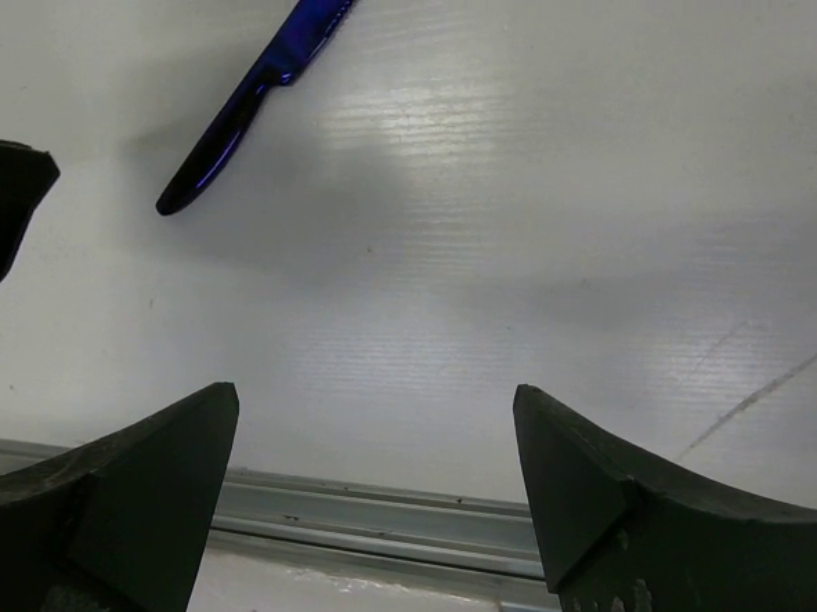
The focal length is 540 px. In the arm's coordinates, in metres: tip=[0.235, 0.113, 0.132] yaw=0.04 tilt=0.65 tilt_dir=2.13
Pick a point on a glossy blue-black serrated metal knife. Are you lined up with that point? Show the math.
Glossy blue-black serrated metal knife: at (313, 21)
Spot straight below the gripper: (471, 294)
Error right in the picture ≈ -0.073 m
Error up in the picture ≈ 0.117 m
Picture right, in the arm's axes = (cos(yaw), sin(yaw)) = (cos(0.04), sin(0.04)) = (0.999, 0.040)
Picture up, in the arm's axes = (-sin(yaw), cos(yaw)) = (-0.040, 0.999)
Move = error right · picture right + error up · picture up = -0.073 · (0.999, 0.040) + 0.117 · (-0.040, 0.999) = (-0.078, 0.114) m
New position = tip + move = (0.235, 0.113) + (-0.078, 0.114) = (0.157, 0.227) m
Distance to move = √((-0.078)² + 0.114²) = 0.138 m
Lined up (within 0.02 m)? 0.138 ≥ 0.02, so no
